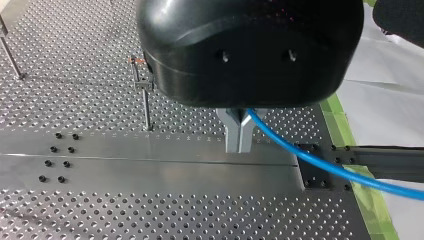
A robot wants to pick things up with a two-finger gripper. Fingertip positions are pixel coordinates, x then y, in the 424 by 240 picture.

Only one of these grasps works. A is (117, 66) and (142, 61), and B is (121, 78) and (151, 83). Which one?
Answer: B

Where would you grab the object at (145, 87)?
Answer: [[134, 97], [140, 64]]

